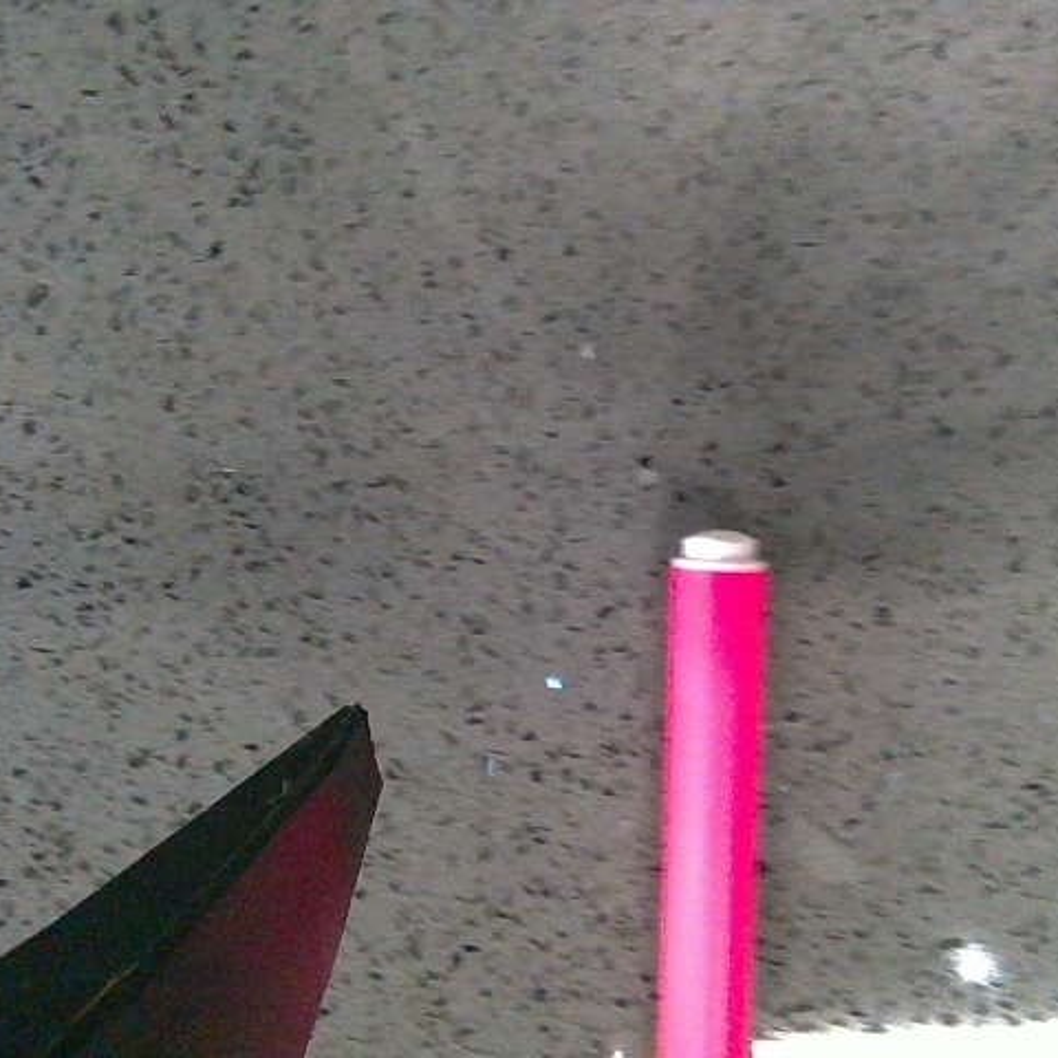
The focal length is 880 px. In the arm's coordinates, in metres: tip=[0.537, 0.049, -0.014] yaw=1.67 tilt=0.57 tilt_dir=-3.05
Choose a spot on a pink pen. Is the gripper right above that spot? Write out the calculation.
Pink pen: pixel (717, 662)
Where the gripper would land: (698, 693)
Error right in the picture ~ 0.003 m
Error up in the picture ~ 0.005 m
Picture right, in the arm's axes = (cos(yaw), sin(yaw)) = (cos(1.67), sin(1.67)) = (-0.099, 0.995)
Picture up, in the arm's axes = (-sin(yaw), cos(yaw)) = (-0.995, -0.099)
Move = error right * picture right + error up * picture up = 0.003 * (-0.099, 0.995) + 0.005 * (-0.995, -0.099) = (-0.005, 0.002) m
New position = tip + move = (0.537, 0.049) + (-0.005, 0.002) = (0.532, 0.051) m
Length of the move = sqrt((-0.005)**2 + 0.002**2) = 0.005 m
Lined up (within 0.02 m)? 0.005 < 0.02, so yes
